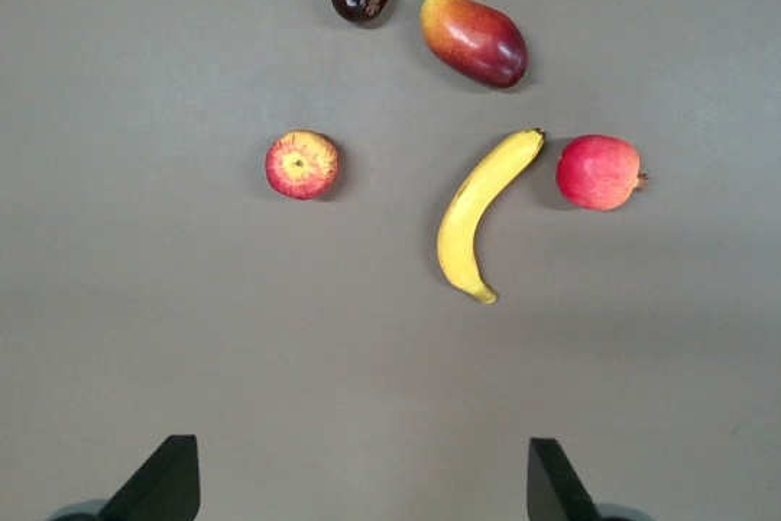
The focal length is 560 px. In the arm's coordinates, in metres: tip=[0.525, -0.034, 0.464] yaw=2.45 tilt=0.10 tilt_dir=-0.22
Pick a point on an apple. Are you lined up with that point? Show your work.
Apple: at (301, 161)
Spot straight below the gripper: (428, 254)
Offset right in the picture ≈ -0.122 m
Offset up in the picture ≈ 0.102 m
Picture right, in the arm's axes = (cos(yaw), sin(yaw)) = (cos(2.45), sin(2.45)) = (-0.770, 0.638)
Picture up, in the arm's axes = (-sin(yaw), cos(yaw)) = (-0.638, -0.770)
Move = offset right · picture right + offset up · picture up = -0.122 · (-0.770, 0.638) + 0.102 · (-0.638, -0.770) = (0.029, -0.156) m
Target = tip + move = (0.525, -0.034) + (0.029, -0.156) = (0.554, -0.190) m
Distance to move = √(0.029² + (-0.156)²) = 0.159 m
Lined up (within 0.02 m)? 0.159 ≥ 0.02, so no
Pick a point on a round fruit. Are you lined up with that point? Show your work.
Round fruit: at (598, 165)
Spot straight below the gripper: (428, 254)
Offset right in the picture ≈ 0.164 m
Offset up in the picture ≈ 0.093 m
Picture right, in the arm's axes = (cos(yaw), sin(yaw)) = (cos(2.45), sin(2.45)) = (-0.770, 0.638)
Picture up, in the arm's axes = (-sin(yaw), cos(yaw)) = (-0.638, -0.770)
Move = offset right · picture right + offset up · picture up = 0.164 · (-0.770, 0.638) + 0.093 · (-0.638, -0.770) = (-0.186, 0.033) m
Target = tip + move = (0.525, -0.034) + (-0.186, 0.033) = (0.339, -0.001) m
Distance to move = √((-0.186)² + 0.033²) = 0.189 m
Lined up (within 0.02 m)? 0.189 ≥ 0.02, so no
